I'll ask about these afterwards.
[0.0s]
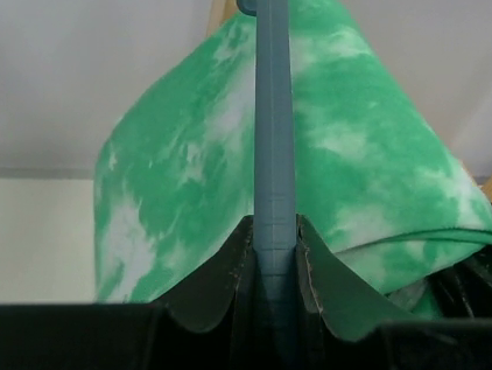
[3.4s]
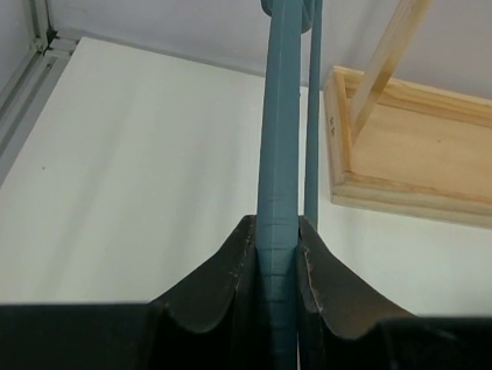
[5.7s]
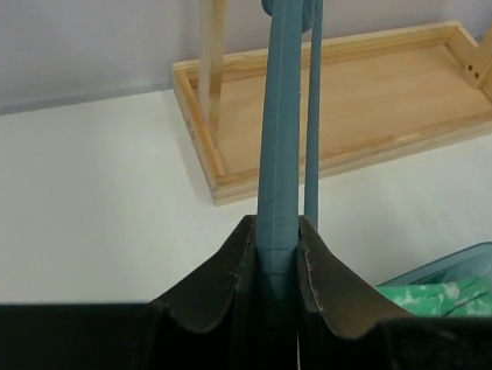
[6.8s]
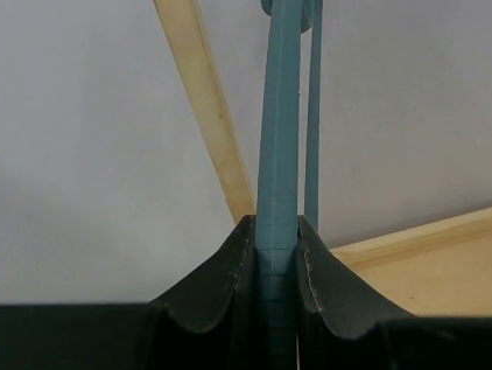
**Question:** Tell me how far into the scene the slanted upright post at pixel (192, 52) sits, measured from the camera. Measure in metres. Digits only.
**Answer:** 0.230

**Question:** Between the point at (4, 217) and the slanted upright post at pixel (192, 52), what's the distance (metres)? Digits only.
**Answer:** 0.419

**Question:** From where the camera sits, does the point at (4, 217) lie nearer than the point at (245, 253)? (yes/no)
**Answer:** No.

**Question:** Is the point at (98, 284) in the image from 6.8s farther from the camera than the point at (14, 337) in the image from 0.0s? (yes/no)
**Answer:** Yes.

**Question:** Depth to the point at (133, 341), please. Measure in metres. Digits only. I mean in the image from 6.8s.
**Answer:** 0.035

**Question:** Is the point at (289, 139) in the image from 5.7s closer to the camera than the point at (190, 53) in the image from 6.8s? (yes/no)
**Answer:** Yes.

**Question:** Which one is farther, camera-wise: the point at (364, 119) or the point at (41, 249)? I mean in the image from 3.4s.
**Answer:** point at (364, 119)

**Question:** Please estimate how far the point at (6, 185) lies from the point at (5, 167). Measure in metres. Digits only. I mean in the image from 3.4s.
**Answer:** 0.031

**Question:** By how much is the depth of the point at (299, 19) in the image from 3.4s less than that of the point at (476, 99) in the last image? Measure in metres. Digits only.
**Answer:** 0.353

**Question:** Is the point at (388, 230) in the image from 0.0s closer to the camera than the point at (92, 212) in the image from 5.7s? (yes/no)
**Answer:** Yes.

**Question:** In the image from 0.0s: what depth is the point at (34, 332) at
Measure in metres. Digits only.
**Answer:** 0.035

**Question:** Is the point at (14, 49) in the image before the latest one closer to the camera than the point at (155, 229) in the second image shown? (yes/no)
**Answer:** No.

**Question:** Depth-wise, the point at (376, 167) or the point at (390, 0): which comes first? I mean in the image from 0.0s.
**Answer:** point at (376, 167)

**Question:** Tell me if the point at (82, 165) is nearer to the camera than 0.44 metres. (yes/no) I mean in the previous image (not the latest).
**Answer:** No.

